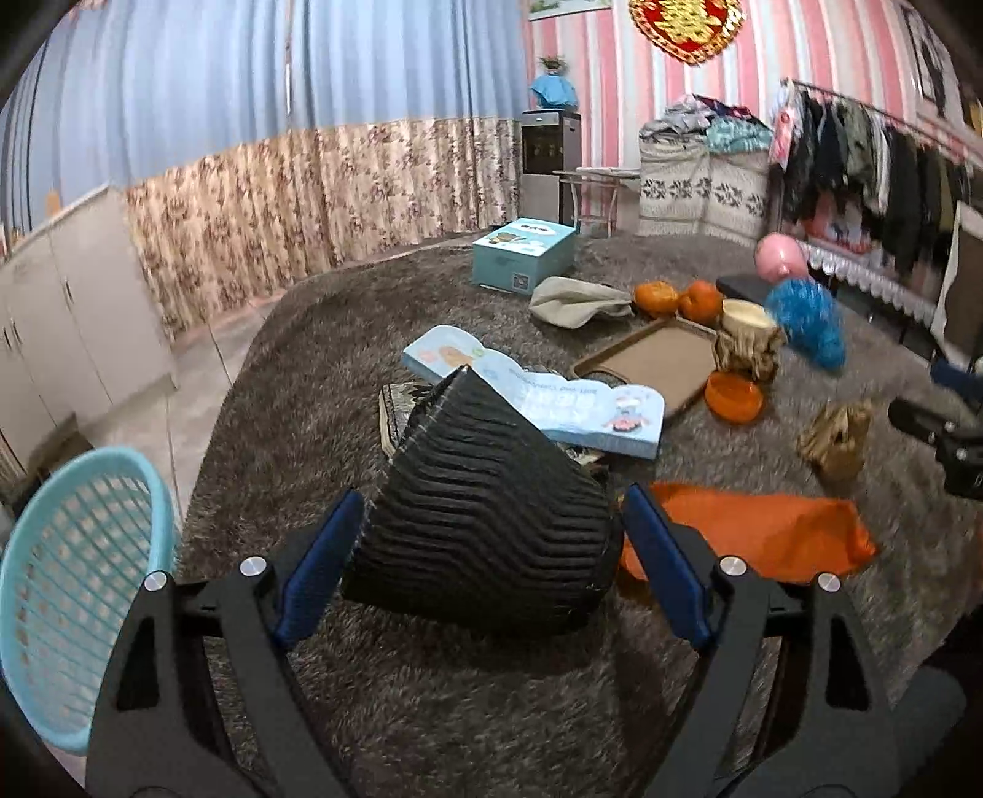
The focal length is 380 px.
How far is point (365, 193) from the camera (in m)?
2.08
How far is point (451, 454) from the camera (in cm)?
10.0
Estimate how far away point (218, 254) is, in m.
1.59
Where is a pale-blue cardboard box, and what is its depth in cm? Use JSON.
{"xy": [523, 256], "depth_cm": 32.9}
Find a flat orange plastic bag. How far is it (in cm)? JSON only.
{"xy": [769, 534], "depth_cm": 11.9}
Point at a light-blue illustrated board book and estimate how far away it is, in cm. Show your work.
Position in the image: (552, 392)
Endpoints: (403, 352), (660, 432)
Span in the image = √((660 − 403)² + (432 − 352)²) = 269 px
Real span ≈ 14.0 cm
Depth = focal length × real span ÷ span in the image = 380 × 14.0 ÷ 269 = 19.8 cm
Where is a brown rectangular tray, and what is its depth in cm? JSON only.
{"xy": [651, 363], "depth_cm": 25.6}
